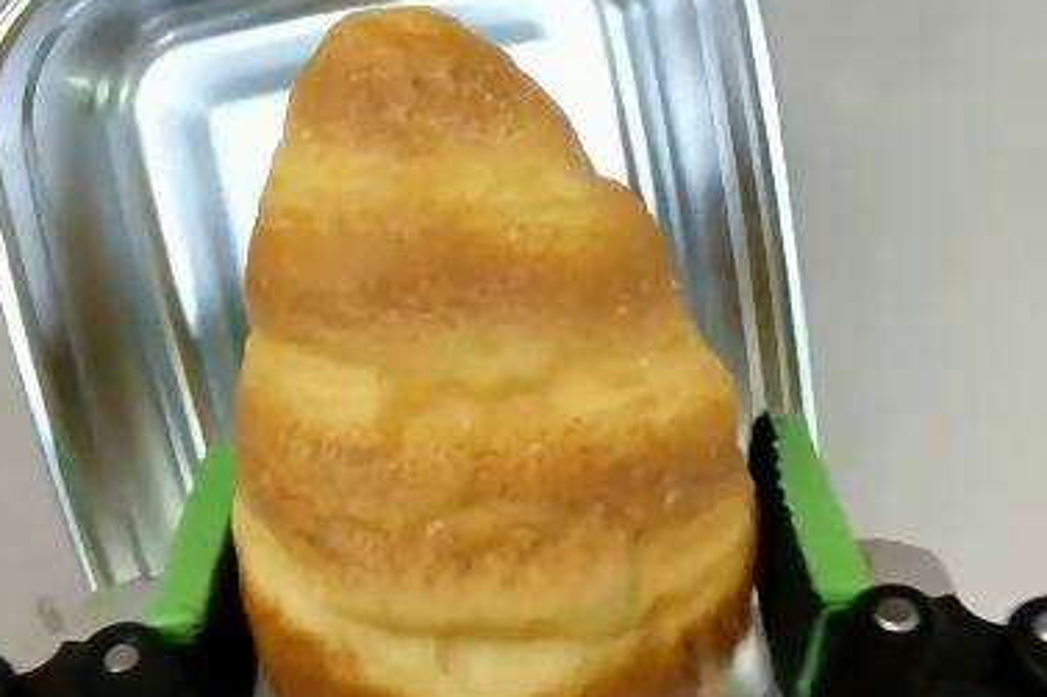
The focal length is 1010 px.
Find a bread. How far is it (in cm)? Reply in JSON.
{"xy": [473, 415], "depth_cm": 10.0}
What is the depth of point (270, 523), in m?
0.106
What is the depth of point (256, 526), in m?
0.109
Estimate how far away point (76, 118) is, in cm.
17.8
